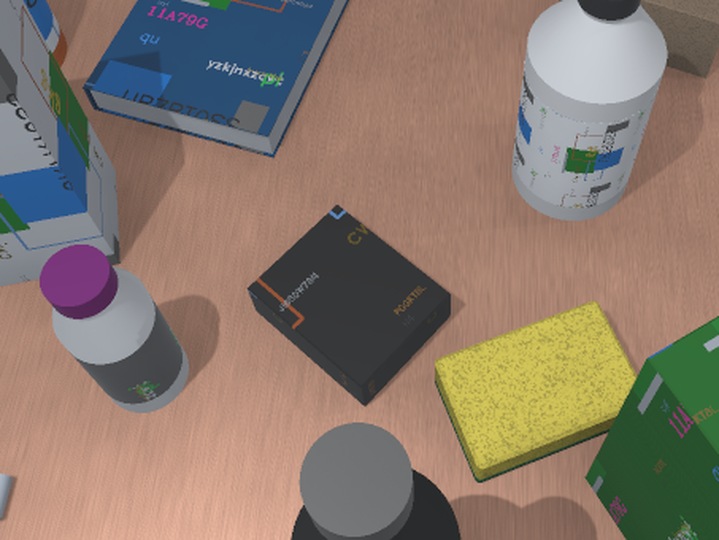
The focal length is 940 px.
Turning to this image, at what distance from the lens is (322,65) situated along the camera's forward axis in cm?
61.0

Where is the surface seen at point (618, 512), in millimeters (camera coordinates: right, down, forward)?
(124, 115, 455)

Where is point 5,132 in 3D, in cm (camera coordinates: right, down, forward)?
(-15.9, -6.2, 43.3)

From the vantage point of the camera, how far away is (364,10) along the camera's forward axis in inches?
24.78

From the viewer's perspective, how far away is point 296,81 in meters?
0.583

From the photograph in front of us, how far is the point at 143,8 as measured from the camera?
611mm

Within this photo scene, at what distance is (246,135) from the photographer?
572 mm

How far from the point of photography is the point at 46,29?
0.598 meters

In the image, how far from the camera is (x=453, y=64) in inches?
23.76

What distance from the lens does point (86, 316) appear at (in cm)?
42.1

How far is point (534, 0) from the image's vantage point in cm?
62.3
